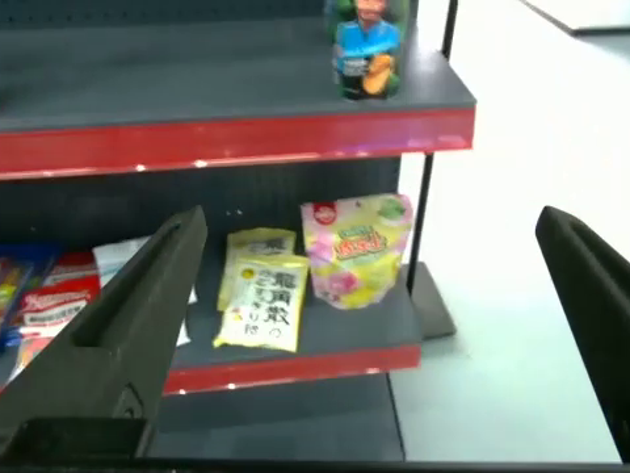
- What's the camera's distance to the point at (545,76)? Answer in a sentence.
- In this image, the depth of the point at (545,76) is roughly 2447mm.
- The point at (356,436) or the point at (458,199), farther from camera? Answer in a sentence.
- Checking the point at (356,436) against the point at (458,199), the farther from the camera turns out to be the point at (458,199).
- The point at (436,129) and the point at (352,396): which of them is farther from the lens? Answer in a sentence.
- Seen from the camera, of the point at (436,129) and the point at (352,396) the further one is the point at (352,396).
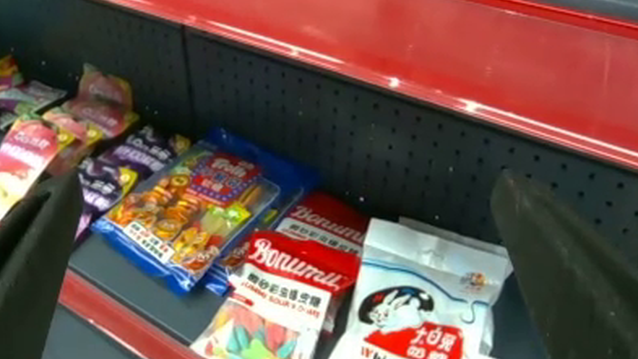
- What's the camera's distance to the point at (414,36)? Answer in a sentence.
- In this image, the depth of the point at (414,36) is roughly 206mm.
- The point at (405,176) or the point at (526,67), farther from camera? Answer in a sentence.
- Checking the point at (405,176) against the point at (526,67), the farther from the camera turns out to be the point at (405,176).
- The point at (476,337) and the point at (158,80): which of them is farther from the lens? Answer in a sentence.
- Seen from the camera, of the point at (476,337) and the point at (158,80) the further one is the point at (158,80).
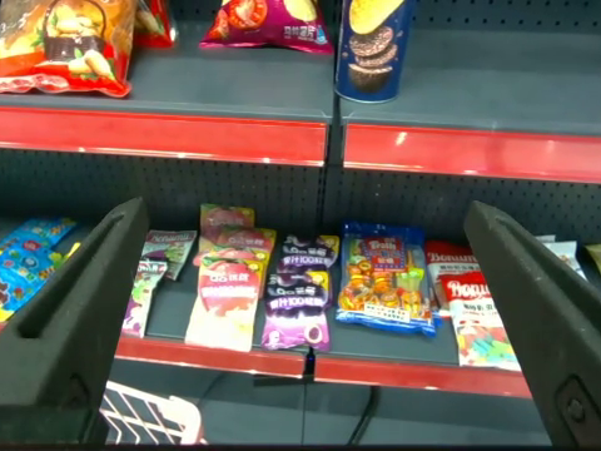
- What's the camera's distance to the point at (287,213)? Answer in a sentence.
- In this image, the depth of the point at (287,213) is roughly 830mm.
- The point at (159,130) or the point at (154,352), farther from camera? Answer in a sentence.
- Checking the point at (159,130) against the point at (154,352), the farther from the camera turns out to be the point at (154,352).
- The point at (363,350) and the point at (502,421): which of them is farther from the lens? Answer in a sentence.
- Seen from the camera, of the point at (363,350) and the point at (502,421) the further one is the point at (502,421).
